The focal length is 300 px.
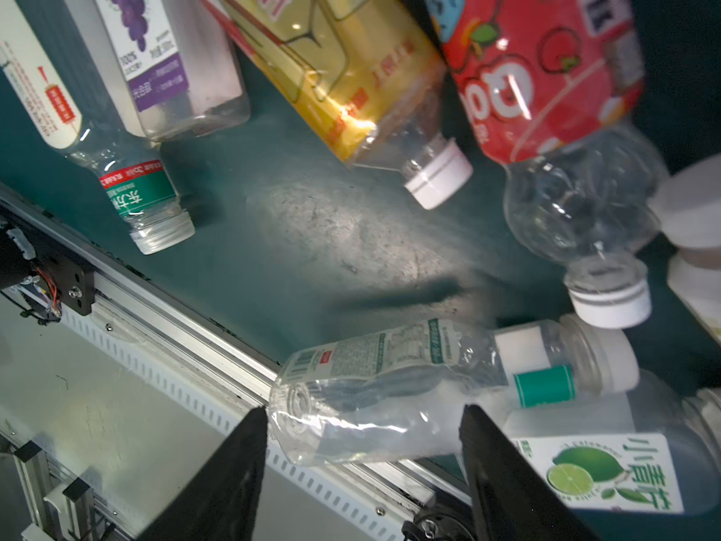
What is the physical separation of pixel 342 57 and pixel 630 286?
15.9 centimetres

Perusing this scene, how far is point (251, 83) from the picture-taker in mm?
197

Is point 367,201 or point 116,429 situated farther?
point 116,429

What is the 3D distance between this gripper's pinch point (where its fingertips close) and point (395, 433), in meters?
0.096

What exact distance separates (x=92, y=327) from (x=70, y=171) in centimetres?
18.4

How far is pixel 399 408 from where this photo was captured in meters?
0.177

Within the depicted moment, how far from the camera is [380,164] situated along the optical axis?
147 mm

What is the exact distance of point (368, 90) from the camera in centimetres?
12.1

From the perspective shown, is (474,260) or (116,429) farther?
(116,429)

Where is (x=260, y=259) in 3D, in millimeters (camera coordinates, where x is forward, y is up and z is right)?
(251, 9, -83)

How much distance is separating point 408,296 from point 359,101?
5.31 inches

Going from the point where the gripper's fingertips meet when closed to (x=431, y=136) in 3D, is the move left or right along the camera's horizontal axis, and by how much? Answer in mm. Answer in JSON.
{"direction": "right", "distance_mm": 33}

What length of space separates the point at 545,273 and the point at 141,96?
266 millimetres

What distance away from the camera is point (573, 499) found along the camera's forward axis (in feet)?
0.642

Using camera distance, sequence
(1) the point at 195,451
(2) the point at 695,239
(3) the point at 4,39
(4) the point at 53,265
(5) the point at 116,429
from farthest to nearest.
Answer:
1. (5) the point at 116,429
2. (1) the point at 195,451
3. (4) the point at 53,265
4. (3) the point at 4,39
5. (2) the point at 695,239

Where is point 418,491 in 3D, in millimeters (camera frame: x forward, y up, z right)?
(292, -192, 54)

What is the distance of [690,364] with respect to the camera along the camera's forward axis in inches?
7.25

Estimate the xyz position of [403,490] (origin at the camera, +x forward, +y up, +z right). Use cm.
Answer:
(29.6, -19.4, 4.1)

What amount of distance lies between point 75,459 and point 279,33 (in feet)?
2.424

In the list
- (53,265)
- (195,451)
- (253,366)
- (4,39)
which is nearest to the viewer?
(4,39)

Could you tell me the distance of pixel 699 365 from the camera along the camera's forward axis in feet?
0.601

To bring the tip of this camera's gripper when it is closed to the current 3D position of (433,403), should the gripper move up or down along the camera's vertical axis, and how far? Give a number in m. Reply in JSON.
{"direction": "down", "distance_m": 0.022}

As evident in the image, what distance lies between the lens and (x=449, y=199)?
0.190m

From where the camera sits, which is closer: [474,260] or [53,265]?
[474,260]

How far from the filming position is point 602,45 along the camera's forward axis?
10.2 centimetres

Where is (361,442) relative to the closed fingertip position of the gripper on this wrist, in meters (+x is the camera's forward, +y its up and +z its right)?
(0.090, -0.049, 0.001)

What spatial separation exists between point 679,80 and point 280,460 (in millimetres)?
414
